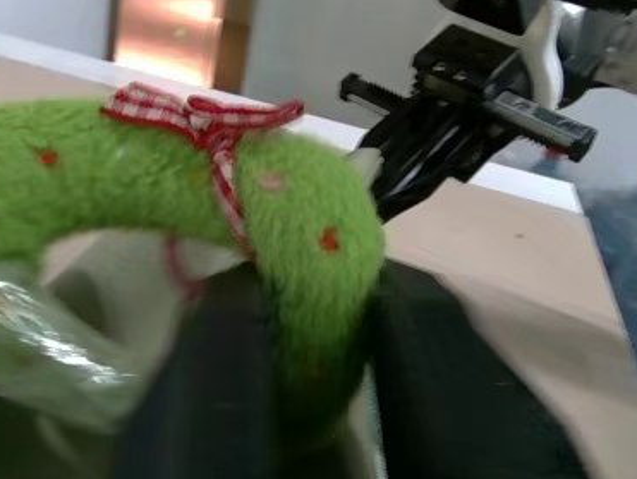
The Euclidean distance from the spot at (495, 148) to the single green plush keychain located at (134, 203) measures 9.3 inches.
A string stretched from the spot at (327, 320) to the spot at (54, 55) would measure 31.7 inches.
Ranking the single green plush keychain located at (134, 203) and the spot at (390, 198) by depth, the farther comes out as the spot at (390, 198).
